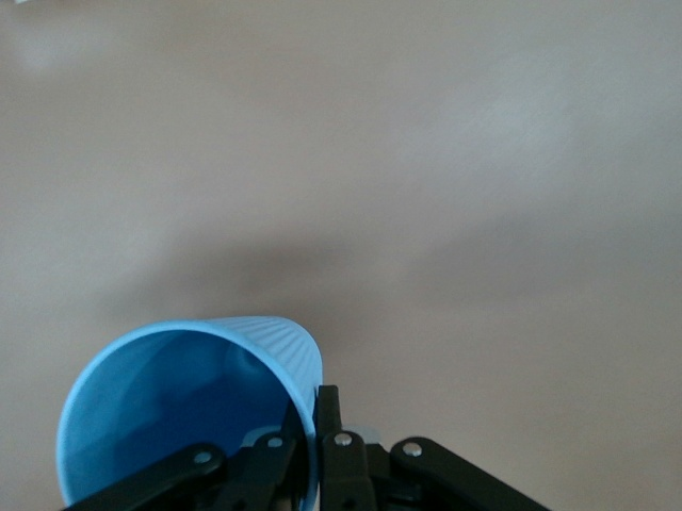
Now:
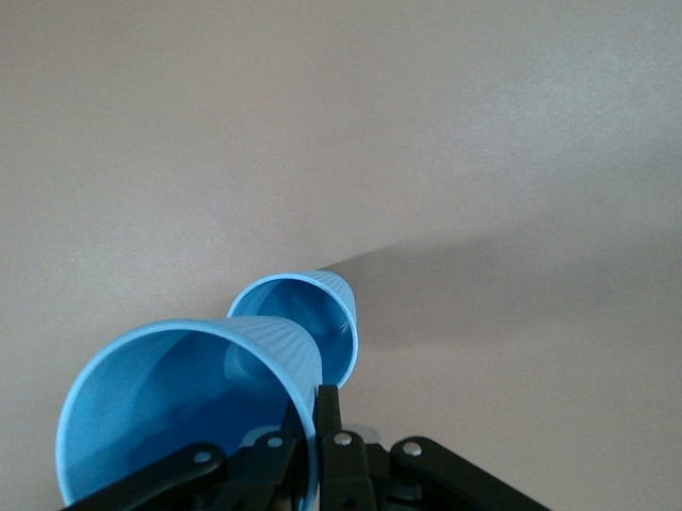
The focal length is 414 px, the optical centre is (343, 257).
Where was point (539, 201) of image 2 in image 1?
[333, 295]
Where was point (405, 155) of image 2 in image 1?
[235, 255]
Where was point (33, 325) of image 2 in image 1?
out of view
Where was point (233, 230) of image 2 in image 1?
[106, 301]
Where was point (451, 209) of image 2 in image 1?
[269, 296]
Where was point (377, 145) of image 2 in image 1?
[215, 246]
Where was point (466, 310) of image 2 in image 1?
hidden
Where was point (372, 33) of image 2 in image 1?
[210, 162]
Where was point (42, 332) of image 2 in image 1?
out of view
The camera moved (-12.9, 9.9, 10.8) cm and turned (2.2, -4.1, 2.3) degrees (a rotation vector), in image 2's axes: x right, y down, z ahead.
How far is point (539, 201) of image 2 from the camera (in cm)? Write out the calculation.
Same point in image 1: (333, 295)
Lens distortion: small
Corrected for the turn = (333, 295) rotated by (-2.2, 4.1, -2.3) degrees = (365, 311)
Disparity in x = 365 − 539 = -174 px
Pixels from centre = 365 − 343 = 22 px
Depth = (focal length × move right − pixels from centre × move ahead) ÷ disparity = (414 × (-12.9) − 22 × 10.8) ÷ (-174) = (-5340.6 − 237.6) ÷ (-174) = -5578.2 ÷ (-174) = 32.1 cm
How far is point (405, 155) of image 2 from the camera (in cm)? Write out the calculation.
Same point in image 1: (235, 255)
Lens distortion: small
Corrected for the turn = (235, 255) rotated by (-2.2, 4.1, -2.3) degrees = (266, 274)
Disparity in x = 266 − 405 = -139 px
Pixels from centre = 266 − 343 = -77 px
Depth = (focal length × move right − pixels from centre × move ahead) ÷ disparity = (414 × (-12.9) − (-77) × 10.8) ÷ (-139) = (-5340.6 − (-831.6)) ÷ (-139) = -4509 ÷ (-139) = 32.4 cm
